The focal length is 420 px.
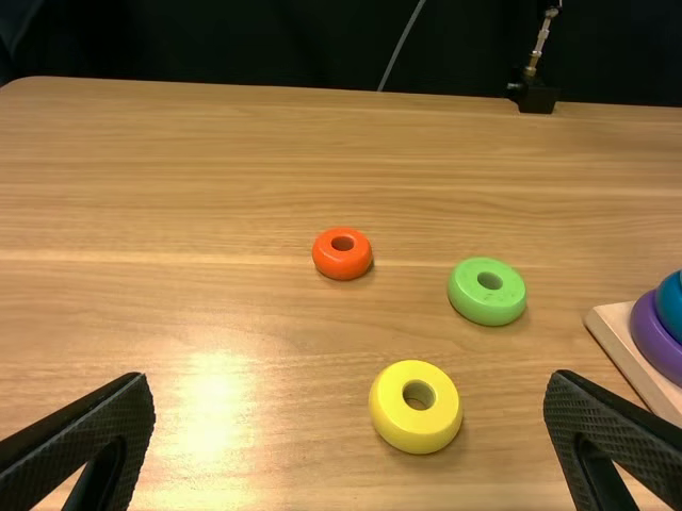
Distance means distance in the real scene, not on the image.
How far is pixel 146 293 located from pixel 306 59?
0.538 m

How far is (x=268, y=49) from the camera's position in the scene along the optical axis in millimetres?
670

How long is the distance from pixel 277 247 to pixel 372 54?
0.496m

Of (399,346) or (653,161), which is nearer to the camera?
(399,346)

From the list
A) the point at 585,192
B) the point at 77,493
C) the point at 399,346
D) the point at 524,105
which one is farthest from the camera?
the point at 524,105

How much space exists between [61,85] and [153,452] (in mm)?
530

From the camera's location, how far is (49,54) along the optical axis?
0.618 meters

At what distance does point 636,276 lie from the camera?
0.324 meters

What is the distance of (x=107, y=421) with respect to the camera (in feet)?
0.224

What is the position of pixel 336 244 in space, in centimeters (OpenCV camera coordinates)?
(-0.6, -0.7, 30.7)

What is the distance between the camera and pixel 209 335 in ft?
0.845

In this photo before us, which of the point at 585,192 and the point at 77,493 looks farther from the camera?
the point at 585,192

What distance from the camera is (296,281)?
0.297 m

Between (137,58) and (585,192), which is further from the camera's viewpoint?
(137,58)

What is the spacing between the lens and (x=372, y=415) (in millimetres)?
213

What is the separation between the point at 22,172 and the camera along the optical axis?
0.378m

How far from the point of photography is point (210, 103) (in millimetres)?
518

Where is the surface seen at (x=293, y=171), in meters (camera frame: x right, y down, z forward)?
(-0.050, -0.080, 0.408)

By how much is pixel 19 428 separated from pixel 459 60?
2.332ft

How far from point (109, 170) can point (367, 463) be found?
1.146 feet

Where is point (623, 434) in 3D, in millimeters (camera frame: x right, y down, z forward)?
(43, 28, 63)

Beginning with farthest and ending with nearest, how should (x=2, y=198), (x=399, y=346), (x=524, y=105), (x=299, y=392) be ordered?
(x=524, y=105) > (x=2, y=198) > (x=399, y=346) > (x=299, y=392)

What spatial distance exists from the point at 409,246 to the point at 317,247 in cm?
8.0
